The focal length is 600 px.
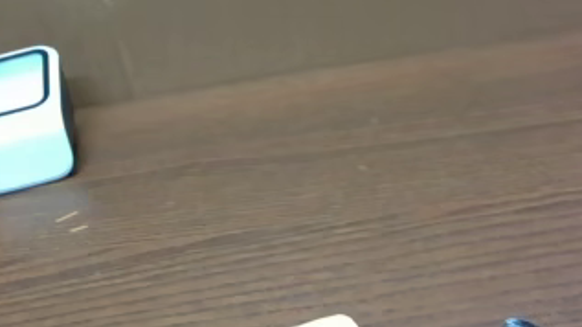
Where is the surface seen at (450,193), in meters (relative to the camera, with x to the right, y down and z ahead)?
(0.104, 0.020, 0.418)

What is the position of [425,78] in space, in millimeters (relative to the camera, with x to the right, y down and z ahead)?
(122, -80, 577)

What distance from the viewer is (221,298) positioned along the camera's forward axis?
358 mm

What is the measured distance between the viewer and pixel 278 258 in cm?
38.3

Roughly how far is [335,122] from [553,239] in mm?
209

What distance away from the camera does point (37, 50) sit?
1.775ft

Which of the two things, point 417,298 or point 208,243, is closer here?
point 417,298

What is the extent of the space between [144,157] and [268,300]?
0.22 meters

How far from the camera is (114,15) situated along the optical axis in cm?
58.8

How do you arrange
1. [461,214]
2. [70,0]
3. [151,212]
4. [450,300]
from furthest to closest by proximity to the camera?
[70,0] → [151,212] → [461,214] → [450,300]

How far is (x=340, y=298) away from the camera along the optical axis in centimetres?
34.8

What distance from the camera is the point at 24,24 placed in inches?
23.14

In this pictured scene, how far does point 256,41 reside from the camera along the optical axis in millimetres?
610

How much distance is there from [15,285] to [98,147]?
0.615ft

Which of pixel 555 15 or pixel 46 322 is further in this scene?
pixel 555 15

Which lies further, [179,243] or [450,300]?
[179,243]

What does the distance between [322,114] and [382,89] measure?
68 millimetres

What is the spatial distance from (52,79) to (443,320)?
37.9cm

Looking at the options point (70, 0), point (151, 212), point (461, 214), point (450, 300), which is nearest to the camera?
point (450, 300)

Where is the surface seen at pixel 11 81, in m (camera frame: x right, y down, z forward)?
(-0.256, -0.075, 0.513)

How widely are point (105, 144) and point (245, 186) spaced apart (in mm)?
175

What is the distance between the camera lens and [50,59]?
20.82 inches

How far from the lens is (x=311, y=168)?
1.534ft
